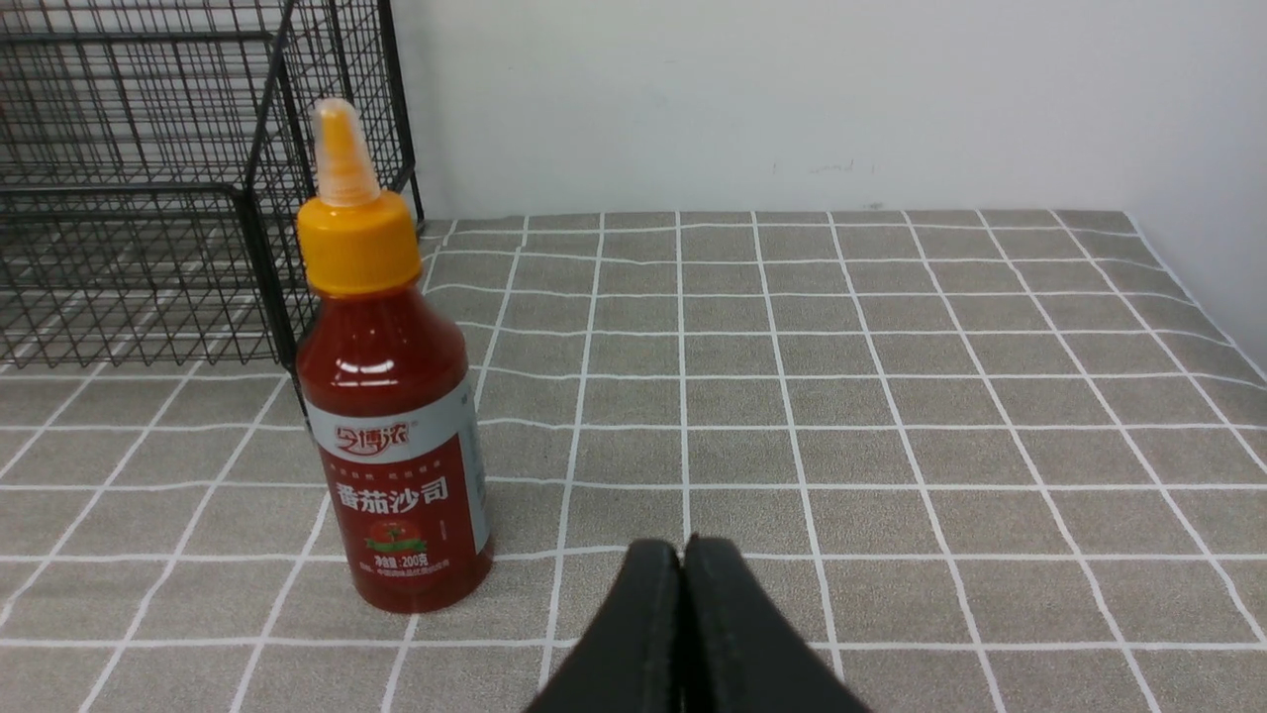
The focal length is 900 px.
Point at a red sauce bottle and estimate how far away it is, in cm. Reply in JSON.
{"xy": [389, 394], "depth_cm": 27.3}
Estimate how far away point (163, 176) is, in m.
0.581
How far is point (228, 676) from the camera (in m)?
0.302
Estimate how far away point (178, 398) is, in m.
0.429
